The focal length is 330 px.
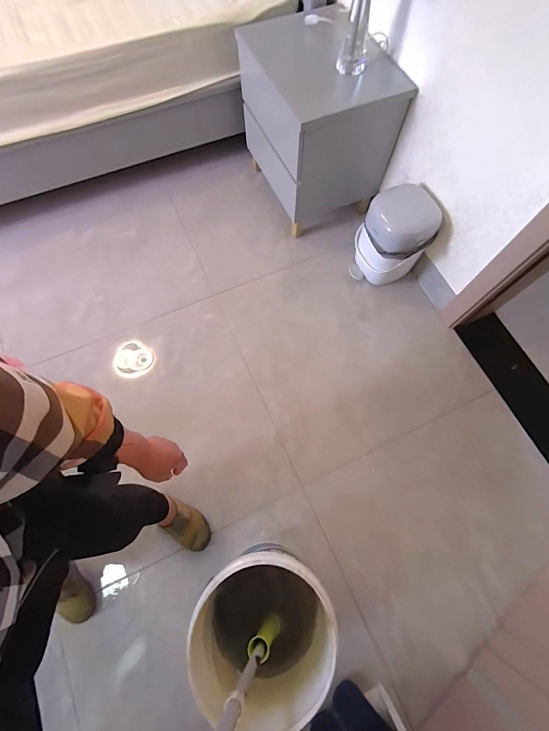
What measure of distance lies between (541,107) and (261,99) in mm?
1007

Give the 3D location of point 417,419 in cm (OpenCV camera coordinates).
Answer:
(50.8, 18.9, 114.2)

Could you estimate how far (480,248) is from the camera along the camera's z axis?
38.98 inches

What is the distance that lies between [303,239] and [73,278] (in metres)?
0.968

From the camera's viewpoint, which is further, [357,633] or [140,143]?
[140,143]

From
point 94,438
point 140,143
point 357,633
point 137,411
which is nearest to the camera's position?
point 94,438

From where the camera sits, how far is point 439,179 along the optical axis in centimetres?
106.1

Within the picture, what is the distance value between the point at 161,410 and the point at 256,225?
2.957 ft

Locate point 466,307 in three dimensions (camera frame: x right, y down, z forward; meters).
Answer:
(0.697, -0.212, 1.156)

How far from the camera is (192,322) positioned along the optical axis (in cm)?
131.6

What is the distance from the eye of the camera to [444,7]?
814mm

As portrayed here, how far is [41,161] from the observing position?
124.6 centimetres

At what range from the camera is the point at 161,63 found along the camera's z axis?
3.840 feet

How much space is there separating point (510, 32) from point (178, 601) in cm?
171.7

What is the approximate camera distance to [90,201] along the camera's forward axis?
1.450m

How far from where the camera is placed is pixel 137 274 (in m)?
1.387

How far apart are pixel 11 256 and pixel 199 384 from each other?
3.118 ft

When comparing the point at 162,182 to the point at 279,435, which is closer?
the point at 279,435

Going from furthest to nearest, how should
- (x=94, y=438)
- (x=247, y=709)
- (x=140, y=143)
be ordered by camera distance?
1. (x=140, y=143)
2. (x=247, y=709)
3. (x=94, y=438)

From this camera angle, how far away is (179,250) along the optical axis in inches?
56.03

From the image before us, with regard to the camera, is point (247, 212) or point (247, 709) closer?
point (247, 709)

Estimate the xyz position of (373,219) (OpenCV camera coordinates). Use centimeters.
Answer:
(35.6, -52.2, 115.2)

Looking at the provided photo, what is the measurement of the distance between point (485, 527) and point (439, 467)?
207mm
